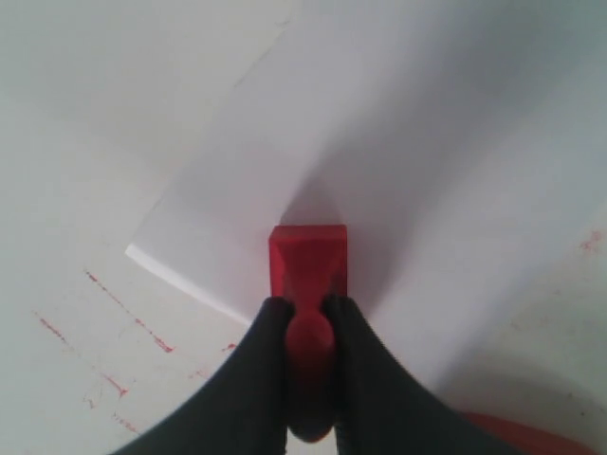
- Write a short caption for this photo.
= A gripper holds a red object over paper on a red-marked surface.
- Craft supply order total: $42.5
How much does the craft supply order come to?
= $42.5
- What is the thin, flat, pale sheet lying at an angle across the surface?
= It looks like a sheet of white paper.
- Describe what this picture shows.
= Seen from above, dark gripper fingers hold a red object with a block-like end over a sheet of white paper, on a pale surface with scattered red marks and part of another red object at the bottom edge.
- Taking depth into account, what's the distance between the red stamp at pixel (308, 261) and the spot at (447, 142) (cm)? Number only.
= 4.9
